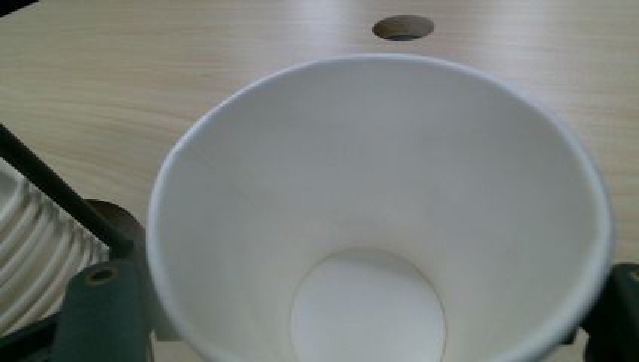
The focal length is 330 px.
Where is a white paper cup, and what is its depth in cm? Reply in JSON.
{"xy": [377, 227], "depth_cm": 11.4}
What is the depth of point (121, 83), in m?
0.263
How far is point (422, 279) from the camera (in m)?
0.106
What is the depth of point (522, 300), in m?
0.063
